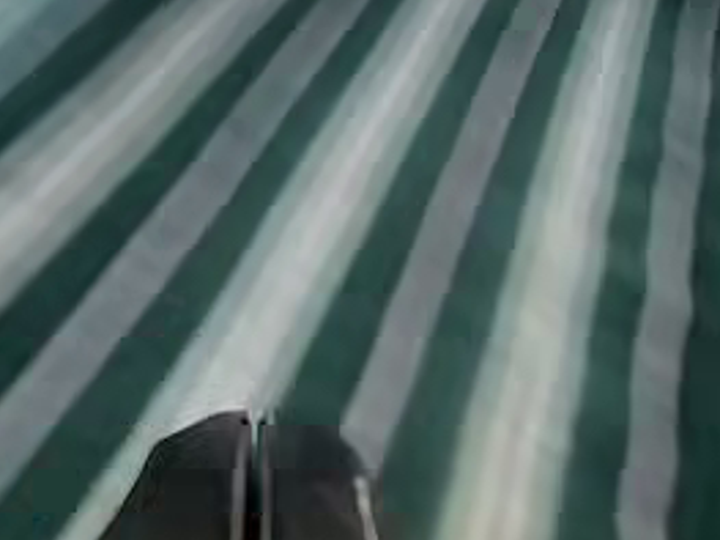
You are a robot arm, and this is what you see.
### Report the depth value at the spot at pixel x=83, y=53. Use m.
0.183m

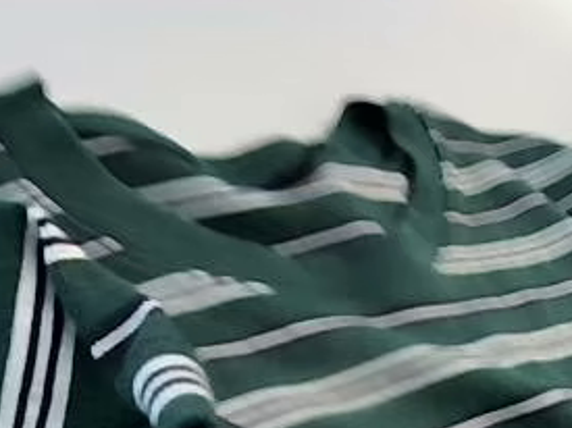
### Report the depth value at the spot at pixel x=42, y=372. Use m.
0.095m

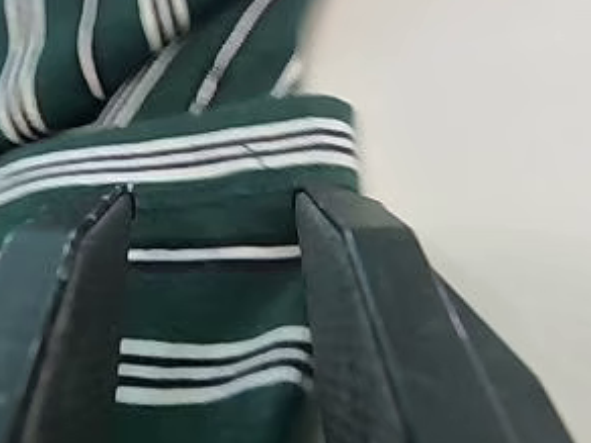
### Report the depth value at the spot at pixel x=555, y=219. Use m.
0.105m

